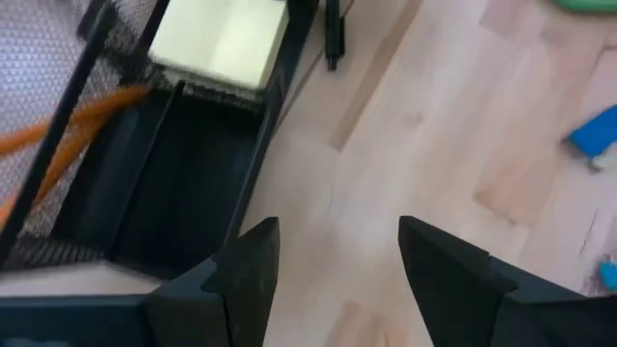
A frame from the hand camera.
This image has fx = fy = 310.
The z-distance from the camera to the spot at (295, 238) is 19.4 cm.
The spot at (449, 28) is at a depth of 22.8 cm.
The camera sees the spot at (389, 65) at a depth of 22.0 cm.
The spot at (203, 153) and the spot at (490, 188) sit about 18.8 cm from each other.
The spot at (262, 296) is at a depth of 8.5 cm.
In camera coordinates, the spot at (490, 188) has a depth of 20.5 cm.
The distance from the camera to the spot at (204, 174) is 19.6 cm.
